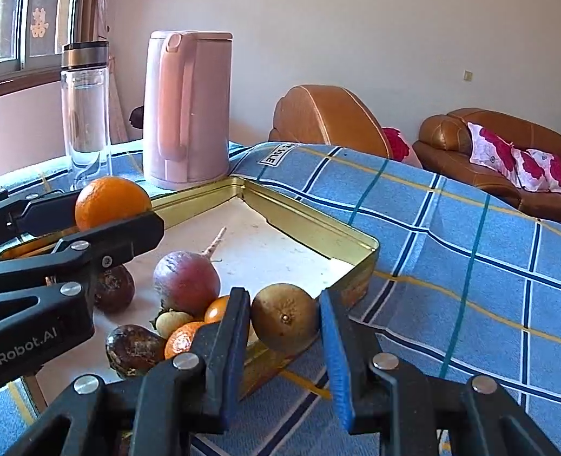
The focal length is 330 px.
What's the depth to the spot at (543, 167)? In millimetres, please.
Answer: ~2038 millimetres
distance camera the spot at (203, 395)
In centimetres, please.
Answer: ~7.2 centimetres
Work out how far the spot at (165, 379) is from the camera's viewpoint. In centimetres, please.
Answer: ~7.1 centimetres
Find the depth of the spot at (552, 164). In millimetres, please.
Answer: ~2068 millimetres
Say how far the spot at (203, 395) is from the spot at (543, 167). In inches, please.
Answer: ~116.4 inches
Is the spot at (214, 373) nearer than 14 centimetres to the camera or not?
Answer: yes
